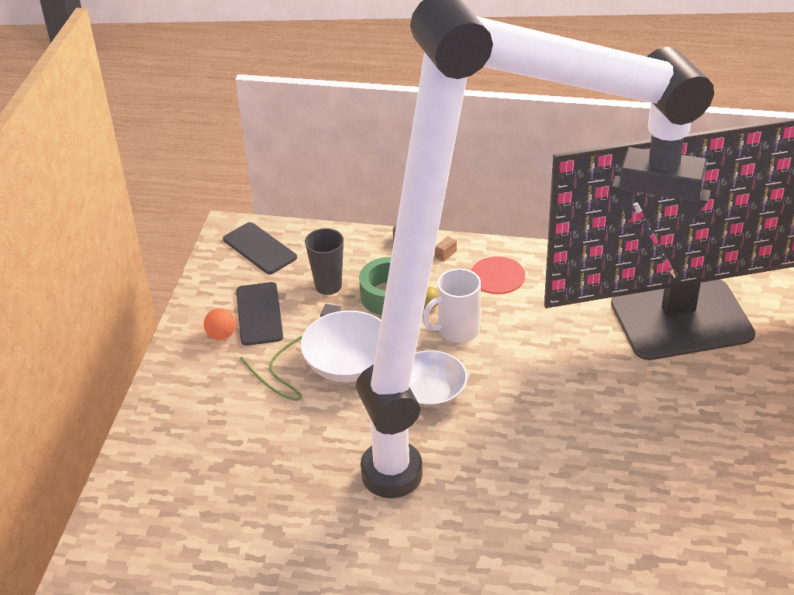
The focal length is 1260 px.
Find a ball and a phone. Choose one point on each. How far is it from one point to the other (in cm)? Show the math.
Ball: pixel (219, 324), depth ≈ 221.2 cm
Phone: pixel (260, 248), depth ≈ 242.2 cm
Offset in the image plane ≈ 14.9 cm
Depth offset = 242.2 − 221.2 = 21.0 cm
Distance = √(offset in the image plane² + depth offset²) = √(14.9² + 21.0²) = 25.7 cm
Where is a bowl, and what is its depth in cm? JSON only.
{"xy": [341, 345], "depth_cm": 222.2}
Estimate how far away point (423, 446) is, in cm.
205.0
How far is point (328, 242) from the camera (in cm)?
231.4
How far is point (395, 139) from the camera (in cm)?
268.3
